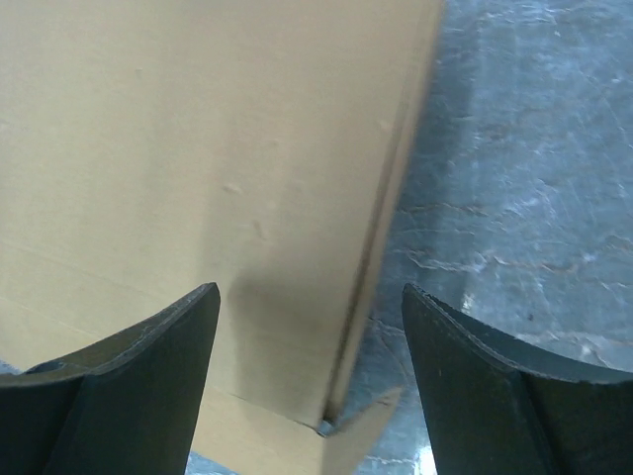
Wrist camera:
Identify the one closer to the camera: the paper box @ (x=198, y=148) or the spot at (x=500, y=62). paper box @ (x=198, y=148)
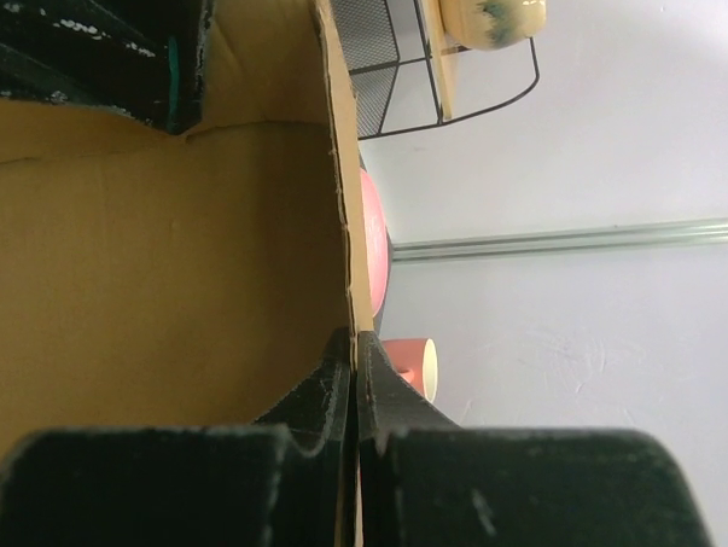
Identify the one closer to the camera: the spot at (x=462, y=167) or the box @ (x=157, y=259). box @ (x=157, y=259)
